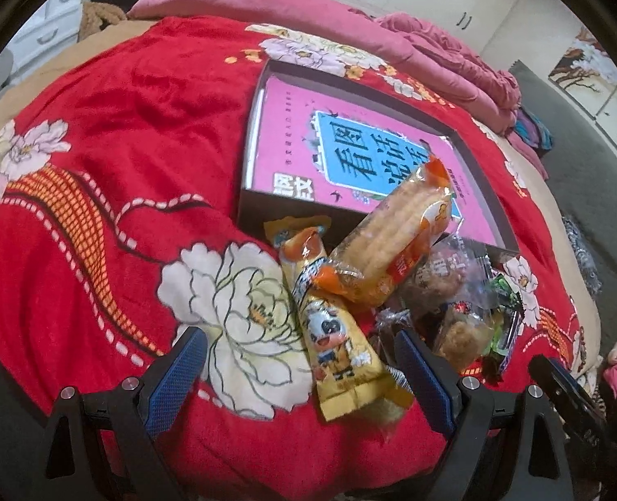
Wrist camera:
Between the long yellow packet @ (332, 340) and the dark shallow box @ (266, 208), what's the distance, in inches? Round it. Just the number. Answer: 3
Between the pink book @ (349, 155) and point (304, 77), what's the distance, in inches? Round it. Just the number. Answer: 5
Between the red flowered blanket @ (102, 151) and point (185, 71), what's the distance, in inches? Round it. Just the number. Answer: 6
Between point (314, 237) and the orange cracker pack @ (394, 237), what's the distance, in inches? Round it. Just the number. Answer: 2
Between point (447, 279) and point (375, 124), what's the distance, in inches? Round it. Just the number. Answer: 9
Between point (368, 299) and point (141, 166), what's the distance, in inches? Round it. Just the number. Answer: 6
